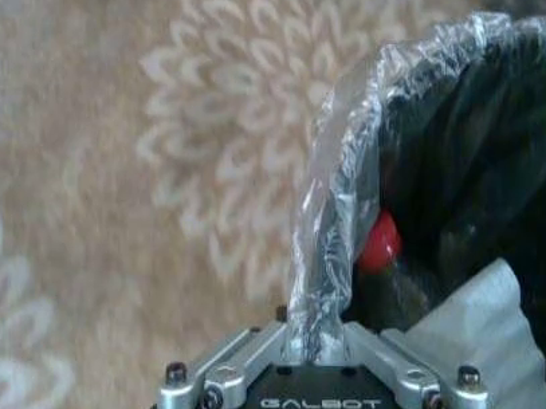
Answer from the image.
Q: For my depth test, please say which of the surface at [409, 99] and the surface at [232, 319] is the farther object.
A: The surface at [232, 319]
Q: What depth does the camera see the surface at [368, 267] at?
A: 265 millimetres
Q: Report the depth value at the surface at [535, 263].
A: 259 millimetres
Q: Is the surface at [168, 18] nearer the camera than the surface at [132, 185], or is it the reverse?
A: The surface at [132, 185]
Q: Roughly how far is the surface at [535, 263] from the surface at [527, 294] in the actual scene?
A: 19 millimetres
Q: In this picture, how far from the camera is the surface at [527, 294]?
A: 270 millimetres
